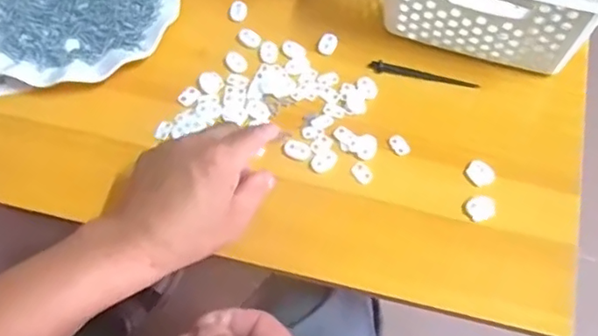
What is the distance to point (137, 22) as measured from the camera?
54.5 cm

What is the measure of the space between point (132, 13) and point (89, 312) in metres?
0.287

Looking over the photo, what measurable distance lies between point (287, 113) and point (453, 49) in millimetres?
166

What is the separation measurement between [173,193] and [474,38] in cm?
28.8

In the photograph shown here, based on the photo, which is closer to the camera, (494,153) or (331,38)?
(494,153)

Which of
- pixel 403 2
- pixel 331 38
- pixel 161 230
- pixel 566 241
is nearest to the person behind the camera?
pixel 161 230

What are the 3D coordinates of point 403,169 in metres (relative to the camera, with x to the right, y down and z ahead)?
(0.089, 0.001, 0.485)

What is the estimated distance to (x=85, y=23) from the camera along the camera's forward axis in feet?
1.799

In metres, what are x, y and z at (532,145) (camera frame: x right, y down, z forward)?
(0.202, -0.019, 0.480)

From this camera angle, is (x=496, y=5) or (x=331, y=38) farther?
(x=331, y=38)

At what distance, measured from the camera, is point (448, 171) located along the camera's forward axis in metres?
0.481

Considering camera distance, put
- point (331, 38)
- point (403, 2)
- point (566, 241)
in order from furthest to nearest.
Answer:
point (331, 38), point (403, 2), point (566, 241)

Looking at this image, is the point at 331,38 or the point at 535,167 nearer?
the point at 535,167

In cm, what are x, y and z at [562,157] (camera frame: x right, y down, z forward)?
(22.5, -0.8, 47.2)

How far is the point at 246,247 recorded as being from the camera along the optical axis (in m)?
0.472

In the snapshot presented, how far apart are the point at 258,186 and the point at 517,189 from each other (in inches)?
8.33

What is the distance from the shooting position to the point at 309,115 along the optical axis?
51.2 cm

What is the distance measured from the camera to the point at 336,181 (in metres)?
0.484

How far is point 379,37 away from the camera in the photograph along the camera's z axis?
1.798 ft

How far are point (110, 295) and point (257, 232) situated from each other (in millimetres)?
126

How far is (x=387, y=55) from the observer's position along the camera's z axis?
1.755 feet

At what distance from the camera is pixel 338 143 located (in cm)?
49.6

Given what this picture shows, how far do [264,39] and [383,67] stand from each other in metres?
0.114
